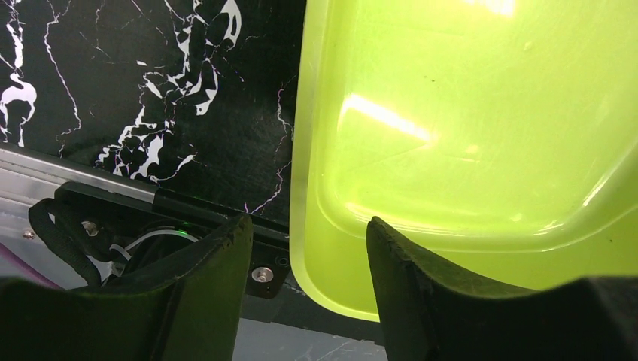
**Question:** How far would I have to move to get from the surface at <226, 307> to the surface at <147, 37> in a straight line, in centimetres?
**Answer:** approx 17.4 cm

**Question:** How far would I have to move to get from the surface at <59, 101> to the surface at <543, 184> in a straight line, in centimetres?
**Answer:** approx 36.7 cm

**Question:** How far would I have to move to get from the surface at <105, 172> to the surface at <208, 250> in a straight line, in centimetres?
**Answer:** approx 19.7 cm

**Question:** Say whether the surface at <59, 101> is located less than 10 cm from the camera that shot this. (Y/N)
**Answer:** N

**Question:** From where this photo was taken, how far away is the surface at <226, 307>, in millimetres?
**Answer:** 110 mm from the camera.

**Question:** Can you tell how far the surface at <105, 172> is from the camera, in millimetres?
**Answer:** Maybe 247 mm.

